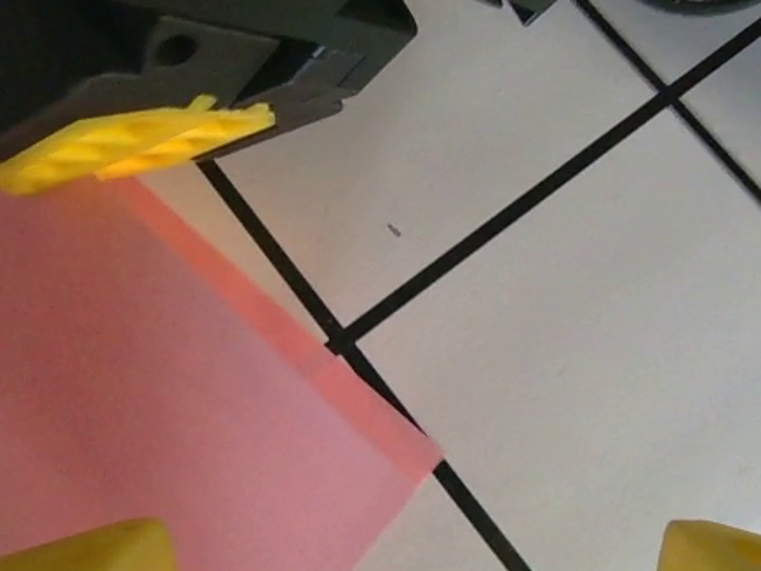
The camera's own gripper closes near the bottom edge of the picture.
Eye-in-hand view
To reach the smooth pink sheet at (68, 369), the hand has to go left.
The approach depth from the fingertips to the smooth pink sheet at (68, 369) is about 0.057 m.
